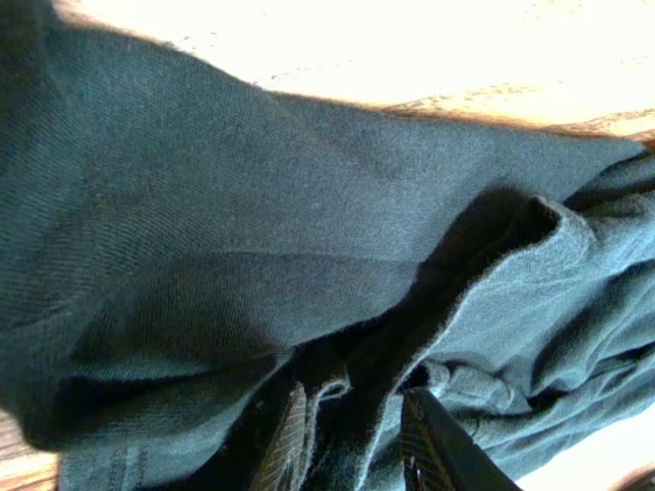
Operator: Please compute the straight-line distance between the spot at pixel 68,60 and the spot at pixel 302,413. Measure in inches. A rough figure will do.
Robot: Just about 3in.
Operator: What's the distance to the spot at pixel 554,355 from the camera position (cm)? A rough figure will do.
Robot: 21cm, roughly.
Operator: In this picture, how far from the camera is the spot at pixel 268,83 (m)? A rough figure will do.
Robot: The spot at pixel 268,83 sits about 0.09m away.
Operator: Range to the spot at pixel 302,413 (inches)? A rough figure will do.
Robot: 4in, roughly.
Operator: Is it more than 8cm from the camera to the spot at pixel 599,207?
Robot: yes
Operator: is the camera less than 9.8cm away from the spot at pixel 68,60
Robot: yes
